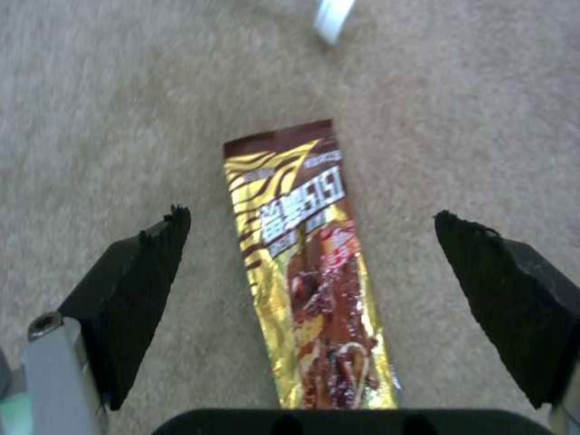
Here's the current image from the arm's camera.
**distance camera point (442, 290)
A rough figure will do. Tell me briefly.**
It's roughly 20cm from the lens.

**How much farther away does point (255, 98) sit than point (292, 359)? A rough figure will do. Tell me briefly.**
Estimated 7cm.

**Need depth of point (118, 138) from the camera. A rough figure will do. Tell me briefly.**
Looks like 20cm.

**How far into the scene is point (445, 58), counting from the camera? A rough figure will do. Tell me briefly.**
The depth is 25cm.

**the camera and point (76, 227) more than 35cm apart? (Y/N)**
N

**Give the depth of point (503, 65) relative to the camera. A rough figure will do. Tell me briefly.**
25cm or so.

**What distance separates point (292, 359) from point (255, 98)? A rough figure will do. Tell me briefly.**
~14cm

